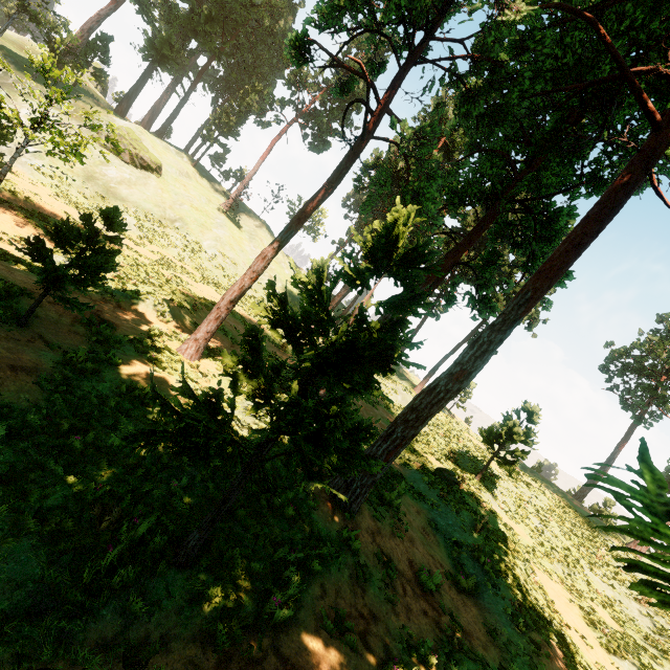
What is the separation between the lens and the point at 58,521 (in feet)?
15.7

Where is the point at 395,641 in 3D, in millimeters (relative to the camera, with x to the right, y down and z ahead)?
(1217, 6191, 6773)

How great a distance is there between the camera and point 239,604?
5.13 meters

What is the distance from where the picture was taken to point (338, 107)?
51625mm

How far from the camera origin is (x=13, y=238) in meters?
13.7

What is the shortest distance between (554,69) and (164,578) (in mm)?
17024

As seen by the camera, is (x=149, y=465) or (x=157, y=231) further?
(x=157, y=231)

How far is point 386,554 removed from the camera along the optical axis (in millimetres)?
9148

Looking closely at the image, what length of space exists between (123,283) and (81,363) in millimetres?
8311

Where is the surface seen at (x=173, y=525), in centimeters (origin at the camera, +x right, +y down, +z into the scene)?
(-267, 314, 553)

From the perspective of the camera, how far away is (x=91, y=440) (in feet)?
20.1

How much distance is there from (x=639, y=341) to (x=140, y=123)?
3499 inches

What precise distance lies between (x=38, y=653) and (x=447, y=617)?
8.84 metres

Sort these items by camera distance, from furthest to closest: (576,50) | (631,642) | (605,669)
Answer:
(631,642)
(605,669)
(576,50)

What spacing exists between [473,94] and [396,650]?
624 inches

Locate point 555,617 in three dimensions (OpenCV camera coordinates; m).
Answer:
(8.40, 10.76, 12.77)

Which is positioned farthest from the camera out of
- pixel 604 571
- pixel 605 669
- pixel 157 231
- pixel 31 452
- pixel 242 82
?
pixel 242 82

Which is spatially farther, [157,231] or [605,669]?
[157,231]

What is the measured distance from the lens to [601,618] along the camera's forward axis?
15.8 m

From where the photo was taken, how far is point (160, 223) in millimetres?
33719

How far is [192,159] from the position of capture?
55.8 metres

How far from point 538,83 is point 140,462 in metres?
16.4
